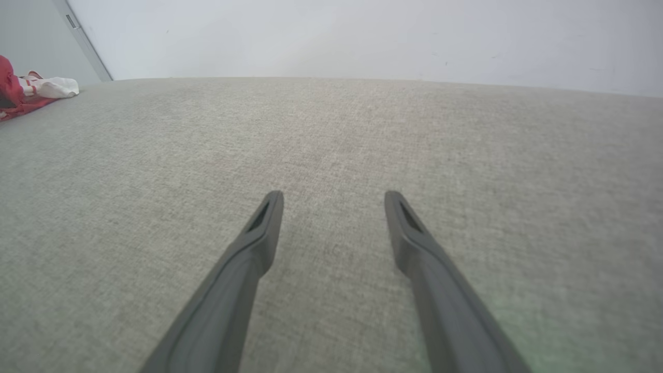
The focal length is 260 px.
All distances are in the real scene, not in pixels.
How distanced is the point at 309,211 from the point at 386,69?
1.403 feet

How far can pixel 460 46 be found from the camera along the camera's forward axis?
0.400m

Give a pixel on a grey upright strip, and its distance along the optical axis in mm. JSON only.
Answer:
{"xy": [83, 41], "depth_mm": 684}

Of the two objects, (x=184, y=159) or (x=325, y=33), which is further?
(x=325, y=33)

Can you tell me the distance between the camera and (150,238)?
113mm

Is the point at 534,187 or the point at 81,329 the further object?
the point at 534,187

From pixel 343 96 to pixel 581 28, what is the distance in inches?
15.38

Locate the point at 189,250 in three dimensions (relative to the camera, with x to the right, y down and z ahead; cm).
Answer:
(-6.0, 2.8, 10.6)

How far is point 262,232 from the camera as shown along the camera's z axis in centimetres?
8.4

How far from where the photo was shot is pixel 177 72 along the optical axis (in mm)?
660

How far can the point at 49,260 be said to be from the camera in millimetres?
109

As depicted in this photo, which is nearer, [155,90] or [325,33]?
[155,90]

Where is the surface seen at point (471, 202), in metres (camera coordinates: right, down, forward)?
(0.063, 0.008, 0.111)

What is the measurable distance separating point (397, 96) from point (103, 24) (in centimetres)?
87.6

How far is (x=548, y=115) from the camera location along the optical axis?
0.163 m

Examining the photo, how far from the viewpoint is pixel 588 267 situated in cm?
8.5

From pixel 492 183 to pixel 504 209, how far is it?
0.054 feet

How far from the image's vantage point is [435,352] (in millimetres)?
61

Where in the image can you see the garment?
[20,95]

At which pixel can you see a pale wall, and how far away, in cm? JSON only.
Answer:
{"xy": [363, 37], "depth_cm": 44.1}
